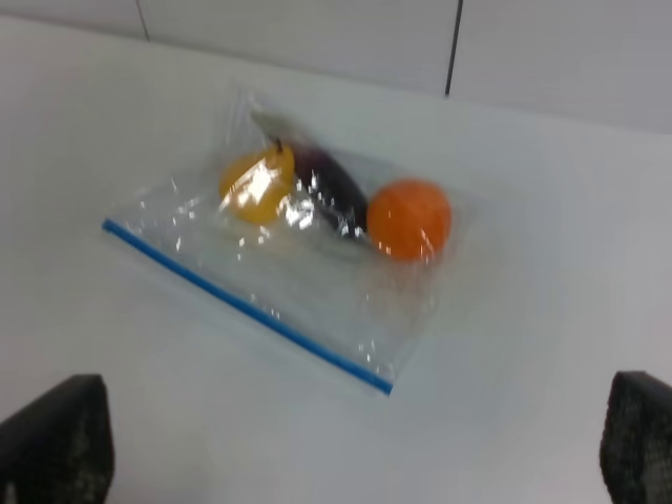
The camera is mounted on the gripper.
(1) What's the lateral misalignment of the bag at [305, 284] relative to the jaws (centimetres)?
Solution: 2.9 to the left
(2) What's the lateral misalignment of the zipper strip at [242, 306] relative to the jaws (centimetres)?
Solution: 8.1 to the left
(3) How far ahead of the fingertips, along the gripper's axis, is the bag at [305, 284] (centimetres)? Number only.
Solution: 40.7
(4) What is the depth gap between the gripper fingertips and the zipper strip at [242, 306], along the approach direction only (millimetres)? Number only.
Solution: 379
